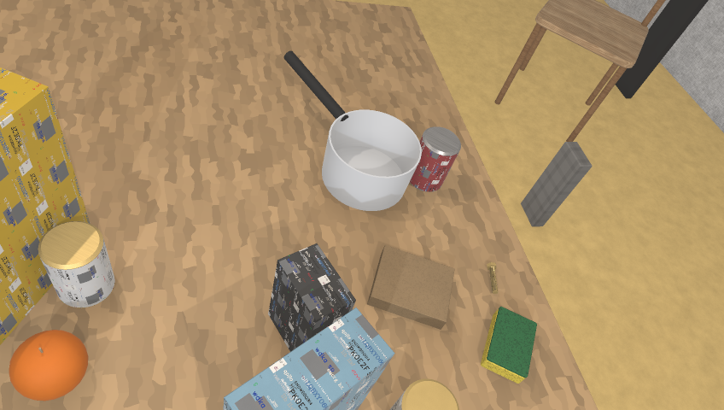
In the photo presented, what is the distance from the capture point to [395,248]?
35.53 inches

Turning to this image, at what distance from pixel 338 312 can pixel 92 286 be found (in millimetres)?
333

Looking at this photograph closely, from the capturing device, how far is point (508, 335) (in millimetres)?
806

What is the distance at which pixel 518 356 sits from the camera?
2.581ft

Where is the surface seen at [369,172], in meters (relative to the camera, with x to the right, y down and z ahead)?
(0.014, -0.064, 0.998)

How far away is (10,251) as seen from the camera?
2.014 feet

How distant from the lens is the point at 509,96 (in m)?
2.54

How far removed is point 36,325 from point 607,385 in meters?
1.61

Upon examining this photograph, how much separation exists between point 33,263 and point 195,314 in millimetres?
217

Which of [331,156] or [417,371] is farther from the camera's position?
[331,156]

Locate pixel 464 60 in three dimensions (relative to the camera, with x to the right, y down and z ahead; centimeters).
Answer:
(52.6, -74.5, 265.9)

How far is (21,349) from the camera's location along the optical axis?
23.73 inches

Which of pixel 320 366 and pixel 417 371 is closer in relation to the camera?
pixel 320 366

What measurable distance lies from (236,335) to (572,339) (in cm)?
135.5

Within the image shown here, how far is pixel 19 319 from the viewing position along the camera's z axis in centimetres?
68.3

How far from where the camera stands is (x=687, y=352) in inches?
71.06

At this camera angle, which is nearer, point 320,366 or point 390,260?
point 320,366
